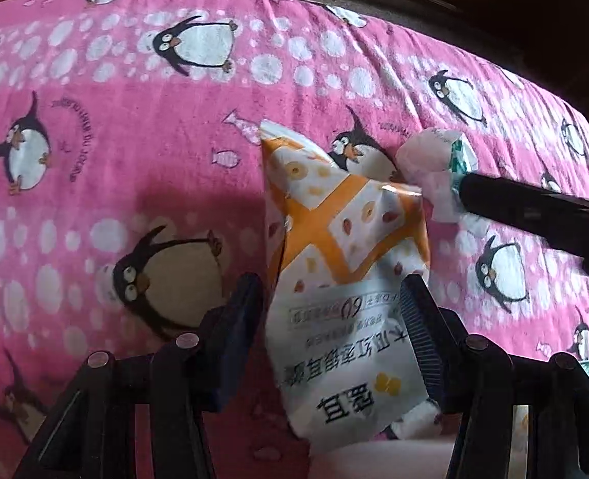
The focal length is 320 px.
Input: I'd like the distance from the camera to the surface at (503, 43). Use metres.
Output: That's 1.074 m.
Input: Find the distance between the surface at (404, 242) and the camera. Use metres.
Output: Its depth is about 0.129 m.
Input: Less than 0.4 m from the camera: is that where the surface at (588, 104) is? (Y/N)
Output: N
